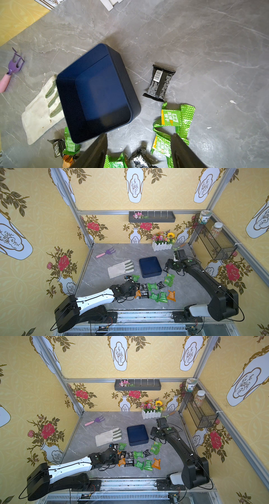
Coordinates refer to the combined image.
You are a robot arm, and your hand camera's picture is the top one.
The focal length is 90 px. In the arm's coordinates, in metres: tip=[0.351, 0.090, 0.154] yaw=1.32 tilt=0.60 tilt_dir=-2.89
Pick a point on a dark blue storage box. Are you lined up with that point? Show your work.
Dark blue storage box: pixel (94, 93)
Where the gripper would land if it went straight down: (155, 109)
Error right in the image ≈ -0.184 m
Error up in the image ≈ 0.034 m
Image right, in the arm's axes = (cos(yaw), sin(yaw)) = (cos(1.32), sin(1.32)) = (0.248, 0.969)
Image up, in the arm's axes = (-sin(yaw), cos(yaw)) = (-0.969, 0.248)
Move = error right · image right + error up · image up = -0.184 · (0.248, 0.969) + 0.034 · (-0.969, 0.248) = (-0.079, -0.170) m
New position = tip + move = (0.351, 0.090) + (-0.079, -0.170) = (0.272, -0.080) m
Distance to move = √((-0.079)² + (-0.170)²) = 0.187 m
Lined up (within 0.02 m)? 0.187 ≥ 0.02, so no
